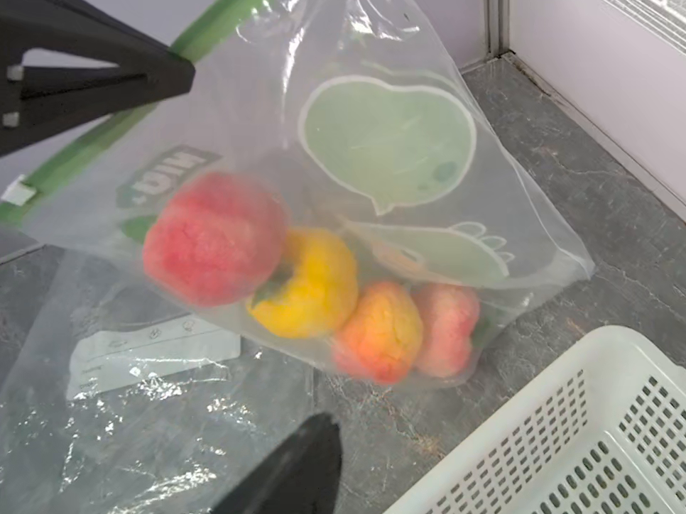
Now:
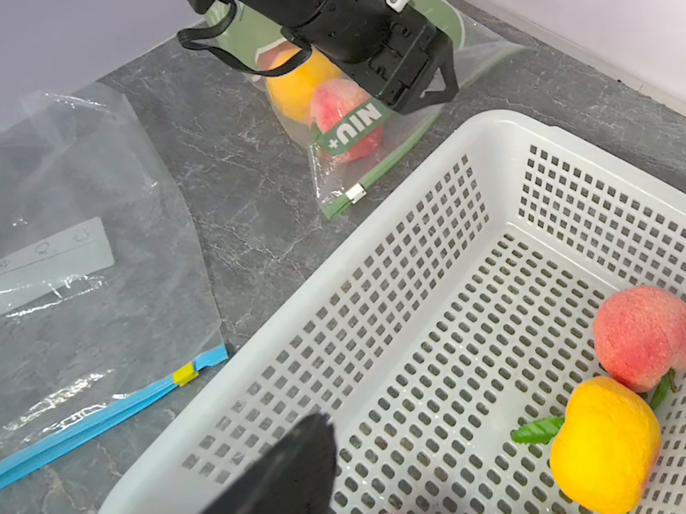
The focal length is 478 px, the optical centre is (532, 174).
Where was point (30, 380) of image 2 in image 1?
[149, 461]
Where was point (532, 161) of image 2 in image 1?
[648, 390]
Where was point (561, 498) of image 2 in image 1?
out of view
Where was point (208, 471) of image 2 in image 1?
out of view
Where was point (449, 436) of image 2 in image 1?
out of view
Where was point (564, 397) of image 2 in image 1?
out of view
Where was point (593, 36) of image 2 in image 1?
out of view
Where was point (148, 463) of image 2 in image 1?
out of view
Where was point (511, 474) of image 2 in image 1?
out of view
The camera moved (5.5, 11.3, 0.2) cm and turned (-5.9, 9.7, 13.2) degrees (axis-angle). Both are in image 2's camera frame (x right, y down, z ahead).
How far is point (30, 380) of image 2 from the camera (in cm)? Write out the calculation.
Match in image 1: (149, 461)
Lens distortion: small, but non-square pixels can throw off triangulation
Depth ≈ 36.7 cm
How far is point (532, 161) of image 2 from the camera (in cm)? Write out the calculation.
Match in image 1: (648, 390)
Lens distortion: small, but non-square pixels can throw off triangulation
Depth ≈ 40.2 cm
